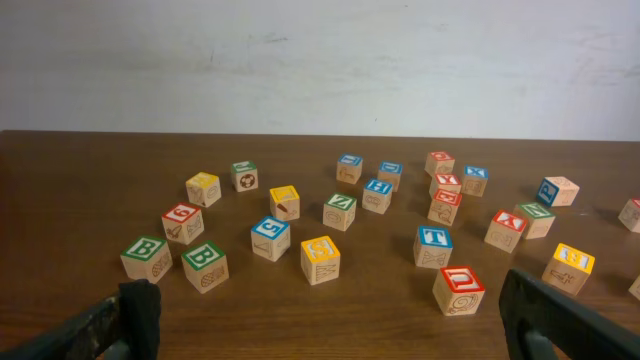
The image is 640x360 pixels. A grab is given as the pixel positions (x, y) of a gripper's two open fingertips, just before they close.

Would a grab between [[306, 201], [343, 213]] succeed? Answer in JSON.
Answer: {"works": false, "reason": "finger_hits_object"}

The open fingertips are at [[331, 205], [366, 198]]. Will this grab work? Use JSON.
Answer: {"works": false, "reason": "finger_hits_object"}

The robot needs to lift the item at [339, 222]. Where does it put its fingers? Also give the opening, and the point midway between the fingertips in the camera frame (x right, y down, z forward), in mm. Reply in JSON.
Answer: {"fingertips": [[320, 210], [359, 224]], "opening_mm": 52, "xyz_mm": [23, 45, 393]}

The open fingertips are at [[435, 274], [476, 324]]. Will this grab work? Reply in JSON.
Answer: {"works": true}

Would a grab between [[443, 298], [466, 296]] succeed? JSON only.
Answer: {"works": false, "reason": "too_narrow"}

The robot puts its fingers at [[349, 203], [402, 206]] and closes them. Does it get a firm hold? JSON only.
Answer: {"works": true}

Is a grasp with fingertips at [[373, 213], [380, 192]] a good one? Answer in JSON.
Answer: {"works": true}

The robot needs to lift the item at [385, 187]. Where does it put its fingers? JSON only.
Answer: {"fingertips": [[357, 195], [396, 208]]}

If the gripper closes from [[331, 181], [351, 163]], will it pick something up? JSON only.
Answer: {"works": true}

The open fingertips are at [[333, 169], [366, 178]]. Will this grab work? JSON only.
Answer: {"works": true}

